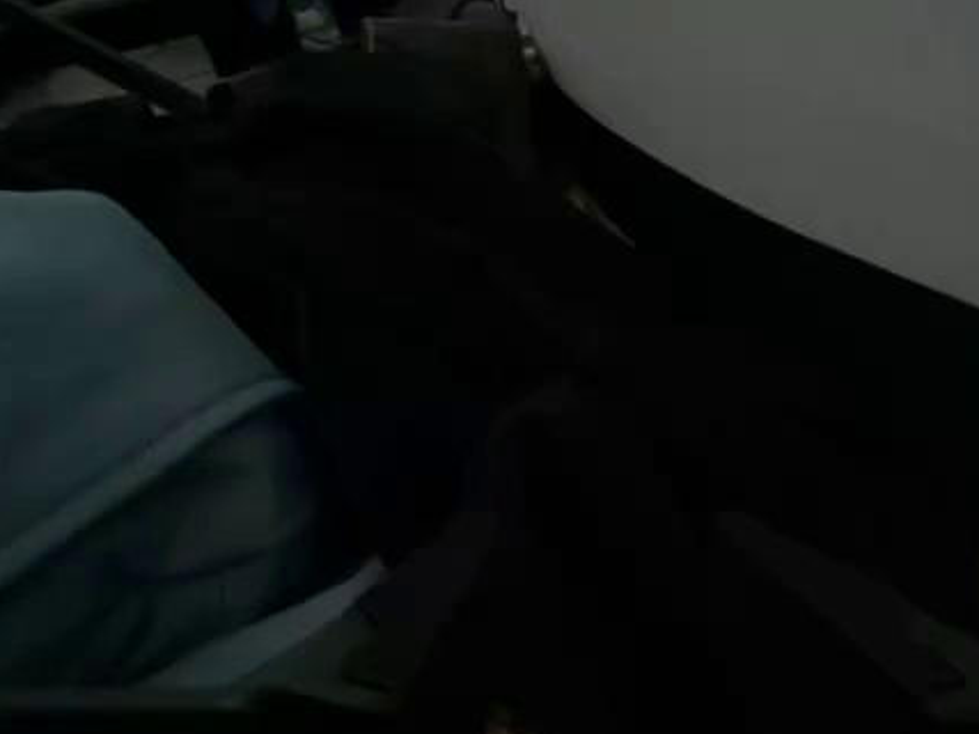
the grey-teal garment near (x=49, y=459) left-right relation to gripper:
left
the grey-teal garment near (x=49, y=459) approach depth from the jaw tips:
1.8 inches
